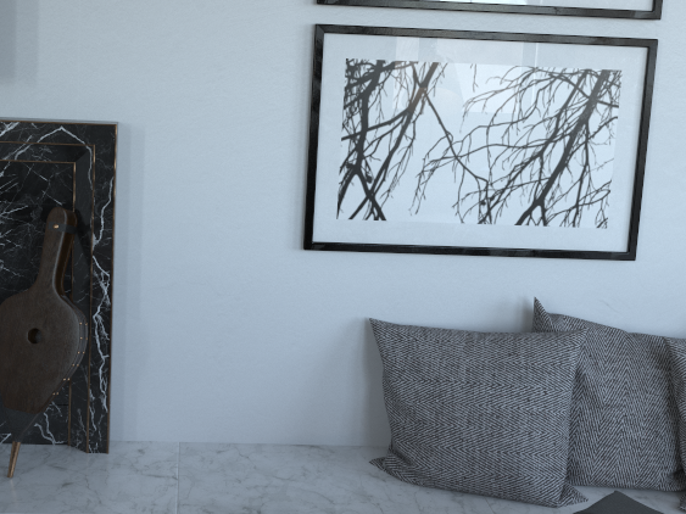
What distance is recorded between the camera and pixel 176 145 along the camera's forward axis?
2.44 m

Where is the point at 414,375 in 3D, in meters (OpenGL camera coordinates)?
(0.16, -0.27, -2.49)

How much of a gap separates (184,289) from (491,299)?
0.73 meters

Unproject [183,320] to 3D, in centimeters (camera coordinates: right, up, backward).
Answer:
(-38, -15, -253)

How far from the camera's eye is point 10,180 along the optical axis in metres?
2.37

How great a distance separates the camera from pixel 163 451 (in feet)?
8.34

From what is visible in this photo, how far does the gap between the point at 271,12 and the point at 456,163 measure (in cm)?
55

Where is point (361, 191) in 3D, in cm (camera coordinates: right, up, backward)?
(4, 15, -251)

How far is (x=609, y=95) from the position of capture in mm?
2537

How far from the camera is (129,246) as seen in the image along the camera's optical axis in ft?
8.13

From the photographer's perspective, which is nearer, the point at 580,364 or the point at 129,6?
the point at 129,6

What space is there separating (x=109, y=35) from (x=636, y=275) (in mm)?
1369

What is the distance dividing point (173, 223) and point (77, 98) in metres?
0.36

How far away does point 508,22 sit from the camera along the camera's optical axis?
97.7 inches

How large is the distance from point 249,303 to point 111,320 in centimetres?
33

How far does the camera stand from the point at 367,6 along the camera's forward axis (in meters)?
2.42

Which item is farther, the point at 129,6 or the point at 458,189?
the point at 458,189

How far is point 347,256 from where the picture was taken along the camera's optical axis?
8.38 ft

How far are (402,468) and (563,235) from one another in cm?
66

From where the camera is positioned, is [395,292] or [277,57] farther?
[395,292]

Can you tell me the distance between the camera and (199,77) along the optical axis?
7.91 ft
